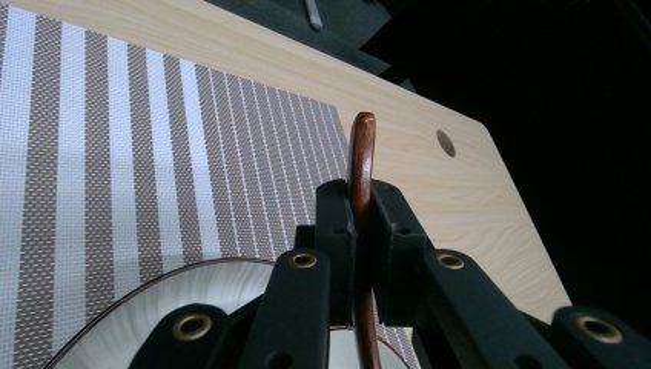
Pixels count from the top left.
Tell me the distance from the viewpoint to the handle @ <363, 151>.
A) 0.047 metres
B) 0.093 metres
B
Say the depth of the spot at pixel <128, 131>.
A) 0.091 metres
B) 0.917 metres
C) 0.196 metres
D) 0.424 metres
C
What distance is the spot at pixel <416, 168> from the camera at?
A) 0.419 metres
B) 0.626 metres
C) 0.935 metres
A
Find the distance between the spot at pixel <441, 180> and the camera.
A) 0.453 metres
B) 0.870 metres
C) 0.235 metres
A
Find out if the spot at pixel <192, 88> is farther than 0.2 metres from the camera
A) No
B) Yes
B
